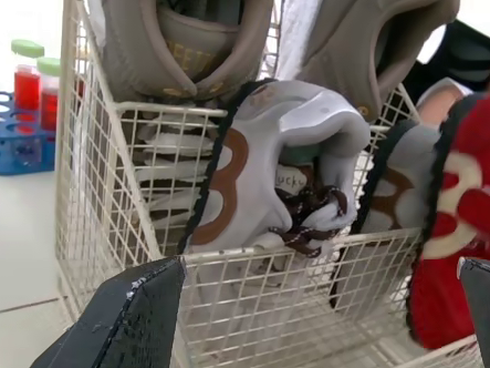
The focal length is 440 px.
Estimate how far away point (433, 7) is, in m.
0.27
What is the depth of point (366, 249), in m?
0.30
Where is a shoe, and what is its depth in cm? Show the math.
Pixel: (185, 37)
Endpoints: (105, 39), (266, 39)
Apparent span = 266 - 105 = 161 px
Actual span: about 7.6 cm
Depth = focal length * actual span / apparent span = 440 * 7.6 / 161 = 20.8 cm
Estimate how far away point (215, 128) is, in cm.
23.3
